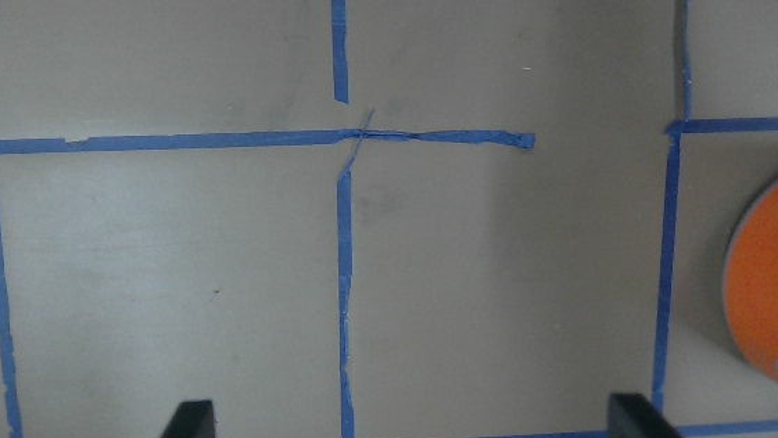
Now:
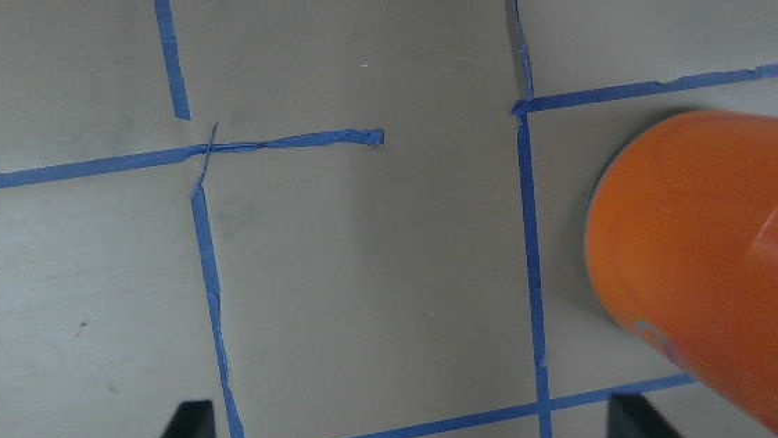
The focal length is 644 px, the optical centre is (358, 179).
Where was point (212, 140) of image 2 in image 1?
[366, 126]
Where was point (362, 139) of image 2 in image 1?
[513, 141]
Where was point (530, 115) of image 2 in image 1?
[684, 136]
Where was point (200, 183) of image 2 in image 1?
[348, 167]
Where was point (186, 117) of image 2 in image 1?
[344, 100]
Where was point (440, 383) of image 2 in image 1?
[555, 396]
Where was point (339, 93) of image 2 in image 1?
[496, 93]
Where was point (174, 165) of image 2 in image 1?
[325, 146]
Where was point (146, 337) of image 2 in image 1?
[274, 312]
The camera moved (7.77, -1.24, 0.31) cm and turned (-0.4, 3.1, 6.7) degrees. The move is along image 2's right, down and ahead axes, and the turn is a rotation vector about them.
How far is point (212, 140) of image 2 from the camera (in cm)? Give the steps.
In image 1: (366, 126)
Lens distortion: small
Corrected for the turn = (366, 126) rotated by (0.4, -3.1, -6.7) degrees = (325, 123)
Disparity in x = 325 - 212 = 113 px
Pixels from centre = 325 - 358 = -33 px
Depth = (focal length * move right - pixels from centre * move ahead) / disparity = (644 * 7.77 - (-33) * 0.31) / 113 = (5003.88 - (-10.23)) / 113 = 5014.11 / 113 = 44.4 cm
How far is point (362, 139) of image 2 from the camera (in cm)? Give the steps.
In image 1: (513, 141)
Lens distortion: small
Corrected for the turn = (513, 141) rotated by (0.4, -3.1, -6.7) degrees = (471, 121)
Disparity in x = 471 - 362 = 109 px
Pixels from centre = 471 - 358 = 113 px
Depth = (focal length * move right - pixels from centre * move ahead) / disparity = (644 * 7.77 - 113 * 0.31) / 109 = (5003.88 - 35.03) / 109 = 4968.85 / 109 = 45.6 cm
